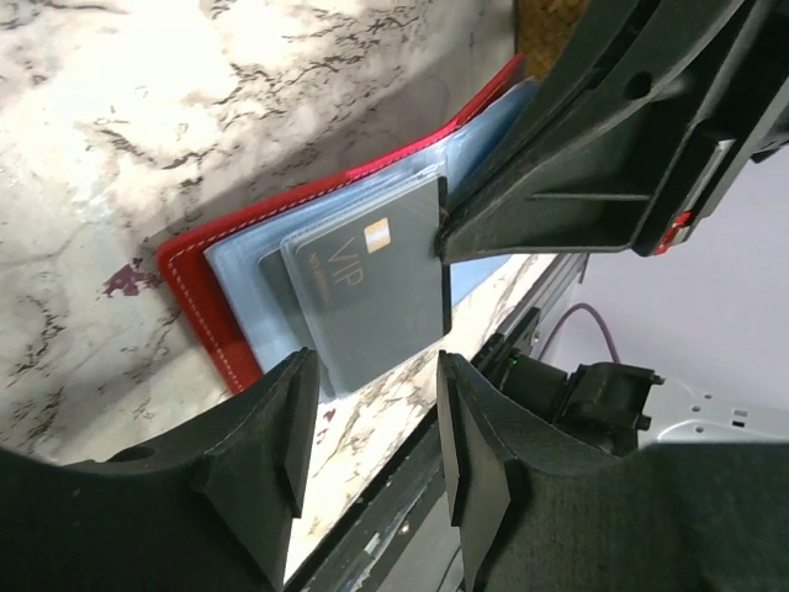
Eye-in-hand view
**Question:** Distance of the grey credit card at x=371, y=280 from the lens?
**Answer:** 163 millimeters

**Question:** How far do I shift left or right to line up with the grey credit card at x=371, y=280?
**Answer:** Left: 2 millimeters

